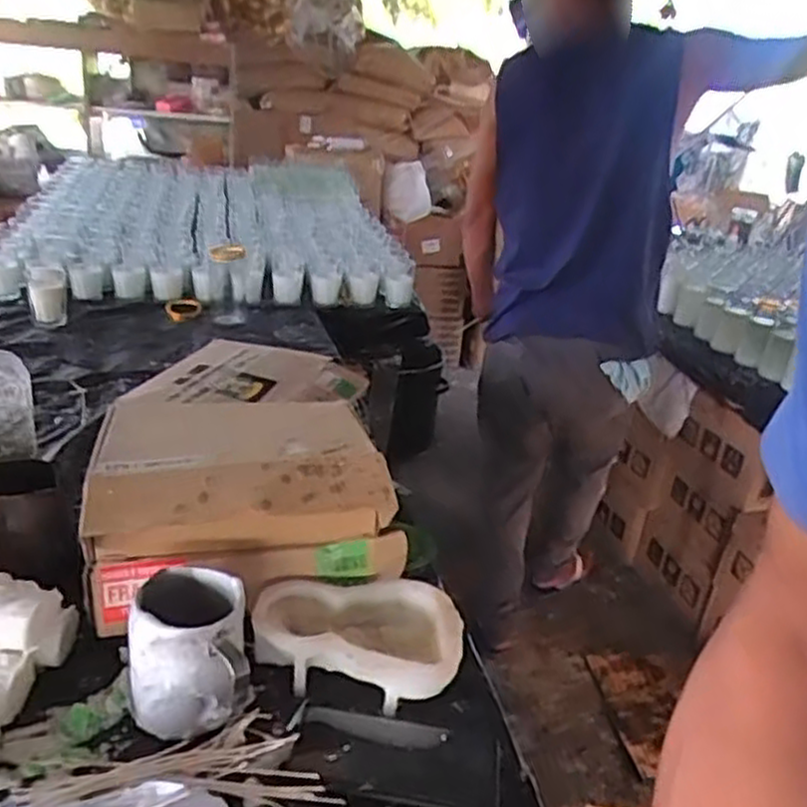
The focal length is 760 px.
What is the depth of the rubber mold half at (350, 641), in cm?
67.8
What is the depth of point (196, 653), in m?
0.573
